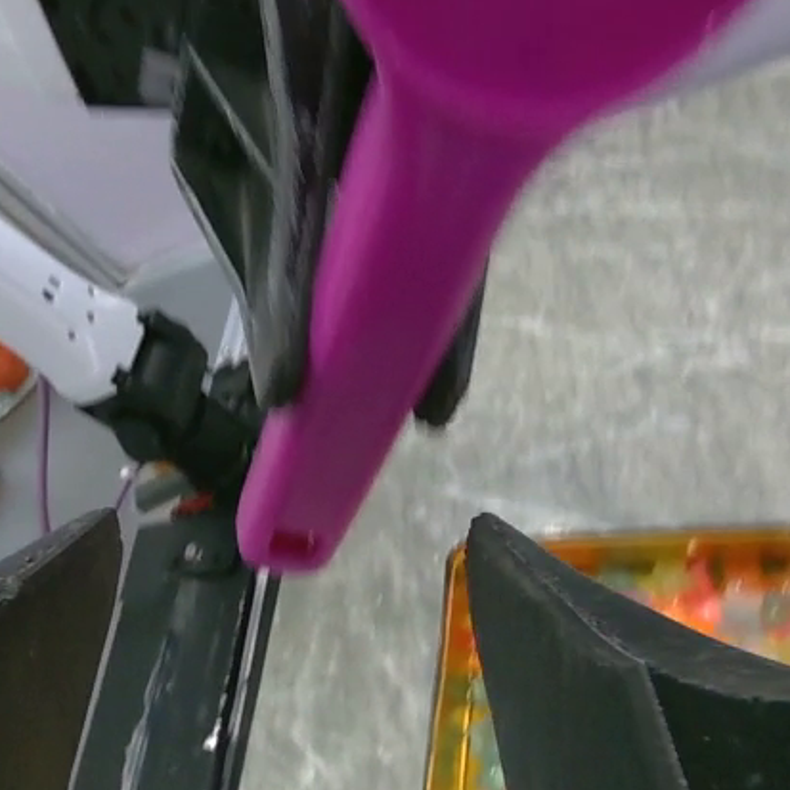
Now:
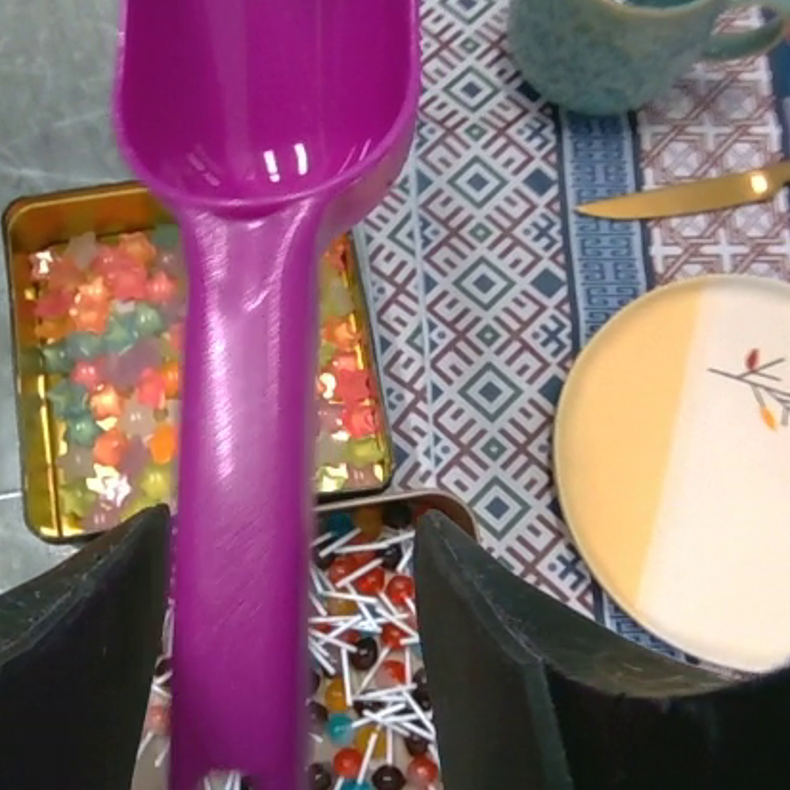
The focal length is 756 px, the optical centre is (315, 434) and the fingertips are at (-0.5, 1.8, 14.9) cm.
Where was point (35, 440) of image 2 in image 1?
[449, 773]
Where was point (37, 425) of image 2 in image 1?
[454, 757]
